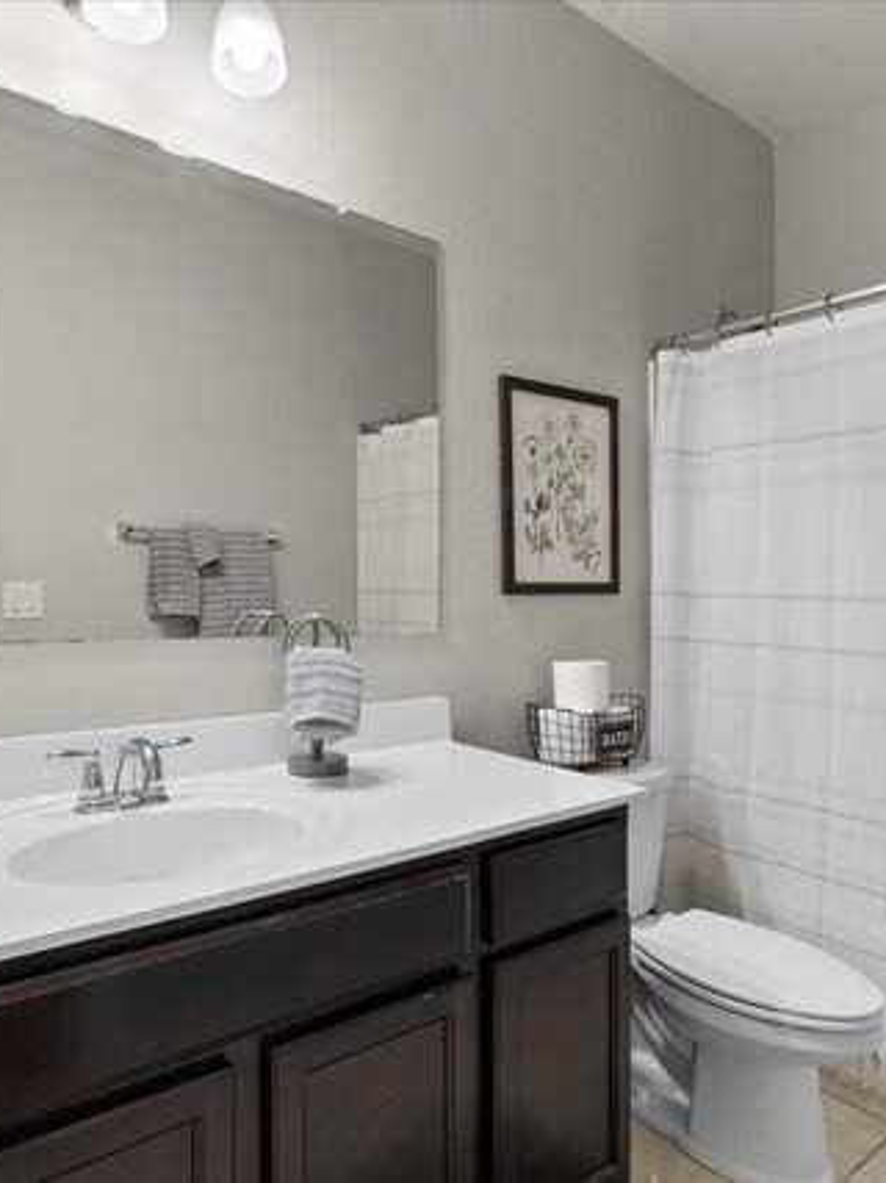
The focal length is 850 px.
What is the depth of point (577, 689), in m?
1.973
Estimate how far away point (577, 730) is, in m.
1.967
